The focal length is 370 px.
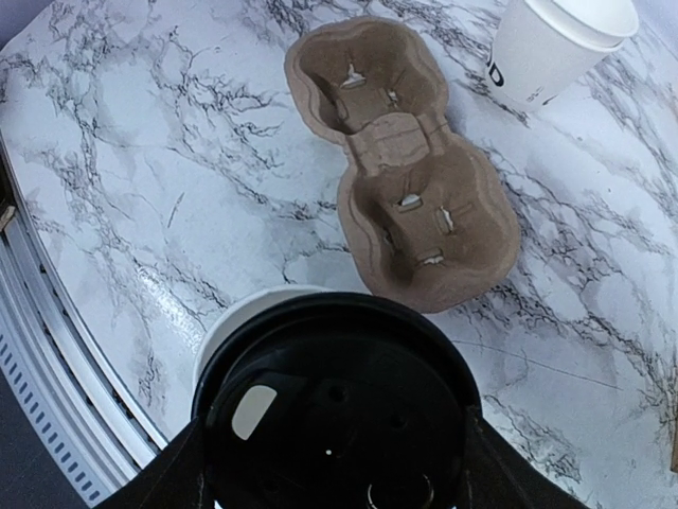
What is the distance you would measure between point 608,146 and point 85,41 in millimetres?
550

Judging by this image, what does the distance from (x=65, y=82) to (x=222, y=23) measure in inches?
7.25

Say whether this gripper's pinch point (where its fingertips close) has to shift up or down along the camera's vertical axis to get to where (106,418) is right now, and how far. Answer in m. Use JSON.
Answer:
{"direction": "down", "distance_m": 0.083}

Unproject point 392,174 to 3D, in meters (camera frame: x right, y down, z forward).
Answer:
(0.039, -0.048, 0.224)

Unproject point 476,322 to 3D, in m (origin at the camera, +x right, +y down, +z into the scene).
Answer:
(0.103, 0.050, 0.242)

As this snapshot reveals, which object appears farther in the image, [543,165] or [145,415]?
[543,165]

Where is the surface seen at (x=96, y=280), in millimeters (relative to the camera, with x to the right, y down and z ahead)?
(-188, 23, 253)

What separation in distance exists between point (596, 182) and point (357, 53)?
230 mm

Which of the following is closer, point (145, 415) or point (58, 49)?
point (145, 415)

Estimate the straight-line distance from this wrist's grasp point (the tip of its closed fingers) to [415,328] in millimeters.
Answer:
38

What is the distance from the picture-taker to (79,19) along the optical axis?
30.5 centimetres

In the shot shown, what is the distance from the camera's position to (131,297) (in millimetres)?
251

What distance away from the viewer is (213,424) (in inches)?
3.44

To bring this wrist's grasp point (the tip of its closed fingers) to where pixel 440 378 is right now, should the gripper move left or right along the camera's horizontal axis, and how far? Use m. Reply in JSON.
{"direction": "right", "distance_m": 0.028}

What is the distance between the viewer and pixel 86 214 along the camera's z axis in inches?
10.34

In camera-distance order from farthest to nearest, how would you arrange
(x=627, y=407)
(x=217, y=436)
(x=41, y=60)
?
(x=41, y=60) → (x=627, y=407) → (x=217, y=436)

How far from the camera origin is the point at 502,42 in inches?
8.63

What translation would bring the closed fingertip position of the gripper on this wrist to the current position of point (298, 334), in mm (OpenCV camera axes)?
(-10, -30, 3)

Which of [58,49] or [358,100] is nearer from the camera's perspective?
[358,100]

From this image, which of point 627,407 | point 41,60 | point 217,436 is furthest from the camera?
point 41,60

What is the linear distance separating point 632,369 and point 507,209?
0.20 metres

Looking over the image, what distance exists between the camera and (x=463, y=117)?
0.27 meters

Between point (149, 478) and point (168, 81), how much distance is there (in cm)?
31.5

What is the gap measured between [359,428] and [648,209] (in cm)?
34.7

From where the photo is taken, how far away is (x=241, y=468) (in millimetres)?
85

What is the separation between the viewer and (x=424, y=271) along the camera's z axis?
233 mm

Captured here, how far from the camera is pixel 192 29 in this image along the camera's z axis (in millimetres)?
290
